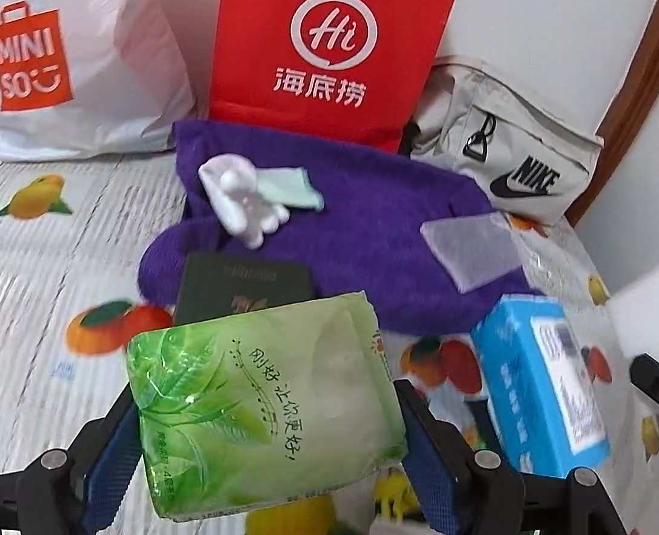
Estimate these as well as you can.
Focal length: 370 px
Question: Taking the surface at (x=492, y=417) as the closer one, how much farther is the surface at (x=509, y=45)?
A: 27.5 centimetres B: 41.1 centimetres C: 12.3 centimetres D: 18.4 centimetres
Answer: D: 18.4 centimetres

Question: From the camera, how far is the surface at (x=117, y=11)?
A: 36.6 centimetres B: 20.1 centimetres
Answer: B: 20.1 centimetres

Question: Compared to the surface at (x=407, y=458), how much farther from the lens is the surface at (x=227, y=54)?
A: 23.3 centimetres B: 77.3 centimetres C: 42.5 centimetres D: 140.7 centimetres
Answer: A: 23.3 centimetres

Question: Taking 10 centimetres as the threshold, is the surface at (x=441, y=504) beyond it from the camera?
A: No B: Yes
Answer: A: No

Question: Compute the norm of the vector from the surface at (x=95, y=75) to the surface at (x=509, y=45).
A: 55.6 centimetres B: 19.0 centimetres C: 27.2 centimetres D: 38.9 centimetres
Answer: A: 55.6 centimetres

